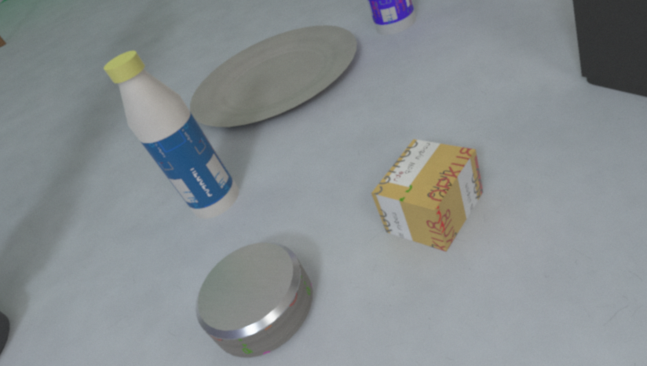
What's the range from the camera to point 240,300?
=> Depth: 333 mm.
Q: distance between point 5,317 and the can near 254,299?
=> 299 mm or so.
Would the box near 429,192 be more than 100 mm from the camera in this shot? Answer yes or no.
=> Yes.
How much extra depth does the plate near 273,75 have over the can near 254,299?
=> 339 mm behind.
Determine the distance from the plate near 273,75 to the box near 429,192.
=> 404 mm or so.
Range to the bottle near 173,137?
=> Around 416 mm.
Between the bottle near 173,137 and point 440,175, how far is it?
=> Straight line: 237 mm.
